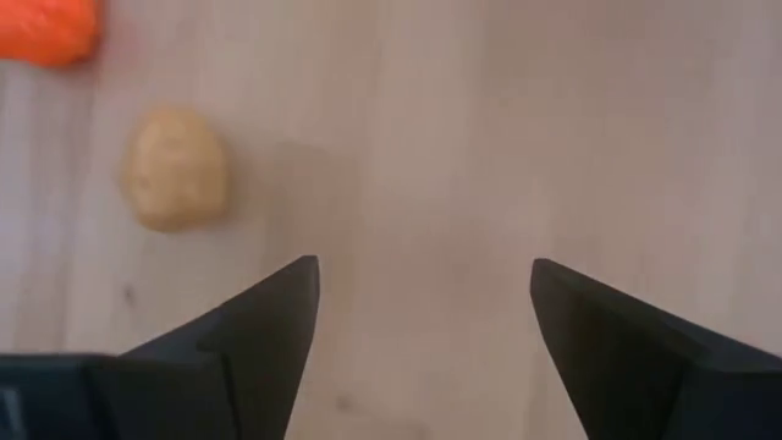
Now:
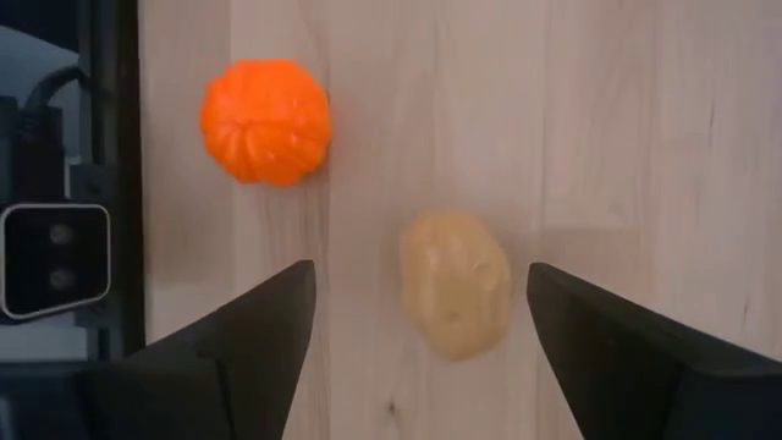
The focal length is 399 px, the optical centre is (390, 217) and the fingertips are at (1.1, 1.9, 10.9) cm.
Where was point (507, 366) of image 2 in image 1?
[230, 250]
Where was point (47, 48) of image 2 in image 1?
out of view
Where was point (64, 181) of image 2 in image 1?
out of view
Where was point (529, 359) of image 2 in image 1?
[253, 249]
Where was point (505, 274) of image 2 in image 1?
[215, 161]
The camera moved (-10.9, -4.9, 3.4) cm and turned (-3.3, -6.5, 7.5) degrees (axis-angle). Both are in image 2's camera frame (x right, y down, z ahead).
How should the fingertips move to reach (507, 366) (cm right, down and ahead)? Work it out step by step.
In image 1: (230, 250)
Lens distortion: small
With the camera's turn undone = (230, 250) rotated by (3.3, 6.5, -7.5) degrees = (285, 243)
Parallax in x = 285 - 507 = -222 px
Pixels from centre = 285 - 390 = -105 px
Depth = (focal length * move right - pixels from centre * move ahead) / parallax = (399 * (-10.9) - (-105) * 3.4) / (-222) = (-4349.1 - (-357)) / (-222) = -3992.1 / (-222) = 18.0 cm
Right of the camera = (x - centre x) * depth / focal length = (507 - 390) * 18.0 / 399 = 5.3 cm
Down from the camera = (y - centre y) * depth / focal length = (366 - 217) * 18.0 / 399 = 6.7 cm
Offset = (right, down, depth) - fingertips = (5.3, 6.7, 18.0) - (1.1, 1.9, 10.9) = (4.2, 4.8, 7.1) cm
Between the fingers? no
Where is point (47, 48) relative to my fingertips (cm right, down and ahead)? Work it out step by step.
In image 1: out of view, so can't triangulate
Estimated depth ≈ 18.7 cm
Right of the camera ≈ -16.3 cm
Down from the camera ≈ -8.0 cm
Offset = (right, down, depth) - fingertips = (-16.3, -8.0, 18.7) - (1.1, 1.9, 10.9) = (-17.4, -9.9, 7.8) cm
Between the fingers? no
